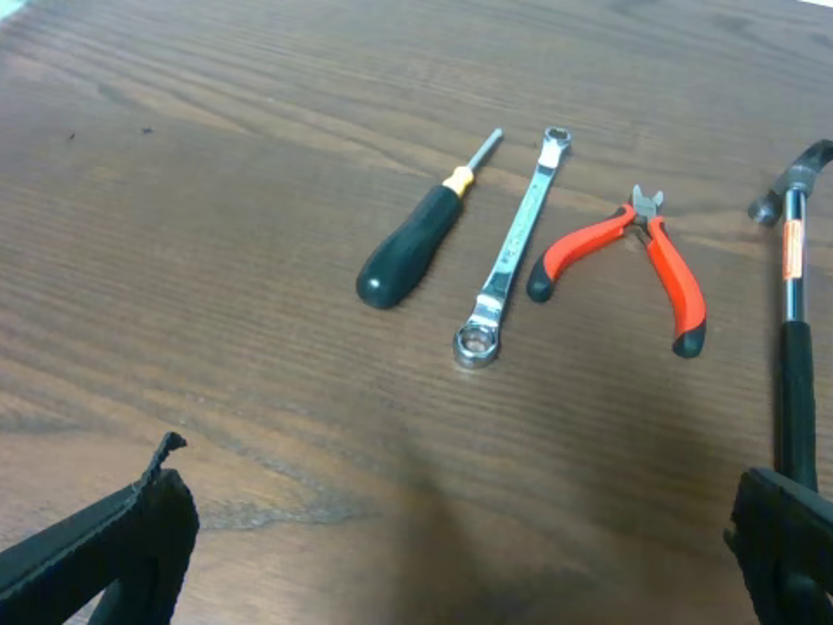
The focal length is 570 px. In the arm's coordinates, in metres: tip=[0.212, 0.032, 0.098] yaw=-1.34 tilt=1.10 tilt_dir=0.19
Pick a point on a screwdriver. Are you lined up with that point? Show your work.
Screwdriver: at (396, 268)
Going straight down, the gripper lands: below the picture
Offset right in the picture ≈ -0.021 m
Offset up in the picture ≈ 0.137 m
Picture right, in the arm's axes = (cos(yaw), sin(yaw)) = (cos(-1.34), sin(-1.34)) = (0.229, -0.973)
Picture up, in the arm's axes = (-sin(yaw), cos(yaw)) = (0.973, 0.229)
Move = offset right * picture right + offset up * picture up = -0.021 * (0.229, -0.973) + 0.137 * (0.973, 0.229) = (0.128, 0.052) m
New position = tip + move = (0.212, 0.032) + (0.128, 0.052) = (0.340, 0.084) m
Length of the move = sqrt(0.128^2 + 0.052^2) = 0.138 m
Lined up (within 0.02 m)? 0.138 >= 0.02, so no
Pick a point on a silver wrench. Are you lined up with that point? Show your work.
Silver wrench: at (476, 337)
Going straight down, the gripper lands: below the picture
Offset right in the picture ≈ 0.015 m
Offset up in the picture ≈ 0.113 m
Picture right, in the arm's axes = (cos(yaw), sin(yaw)) = (cos(-1.34), sin(-1.34)) = (0.229, -0.973)
Picture up, in the arm's axes = (-sin(yaw), cos(yaw)) = (0.973, 0.229)
Move = offset right * picture right + offset up * picture up = 0.015 * (0.229, -0.973) + 0.113 * (0.973, 0.229) = (0.113, 0.011) m
New position = tip + move = (0.212, 0.032) + (0.113, 0.011) = (0.325, 0.043) m
Length of the move = sqrt(0.113^2 + 0.011^2) = 0.114 m
Lined up (within 0.02 m)? 0.114 >= 0.02, so no
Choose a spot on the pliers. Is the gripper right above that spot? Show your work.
Pliers: at (589, 240)
Going straight down, the gripper lands: below the picture
Offset right in the picture ≈ 0.071 m
Offset up in the picture ≈ 0.166 m
Picture right, in the arm's axes = (cos(yaw), sin(yaw)) = (cos(-1.34), sin(-1.34)) = (0.229, -0.973)
Picture up, in the arm's axes = (-sin(yaw), cos(yaw)) = (0.973, 0.229)
Move = offset right * picture right + offset up * picture up = 0.071 * (0.229, -0.973) + 0.166 * (0.973, 0.229) = (0.178, -0.031) m
New position = tip + move = (0.212, 0.032) + (0.178, -0.031) = (0.390, 0.001) m
Length of the move = sqrt(0.178^2 + (-0.031)^2) = 0.181 m
Lined up (within 0.02 m)? 0.181 >= 0.02, so no
